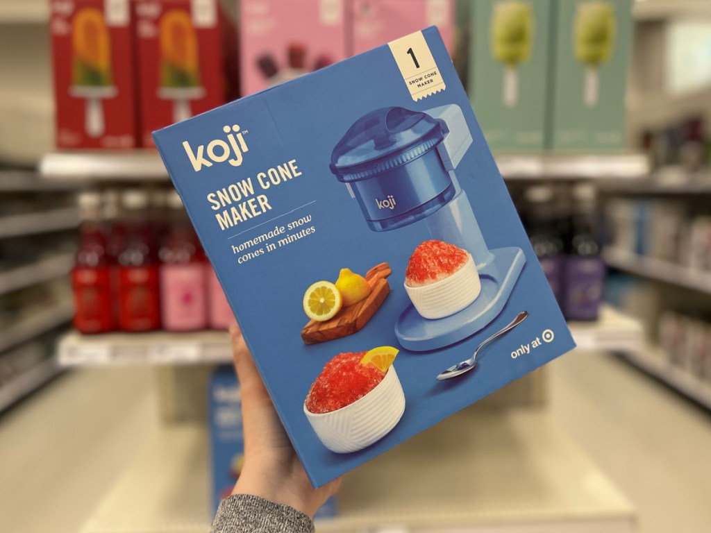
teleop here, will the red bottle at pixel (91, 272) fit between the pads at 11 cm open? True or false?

True.

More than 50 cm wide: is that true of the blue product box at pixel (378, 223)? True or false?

False.

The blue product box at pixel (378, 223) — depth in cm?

62.1 cm.

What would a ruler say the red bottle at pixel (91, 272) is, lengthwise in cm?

19.9 cm.

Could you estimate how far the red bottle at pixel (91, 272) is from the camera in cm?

105.3 cm.

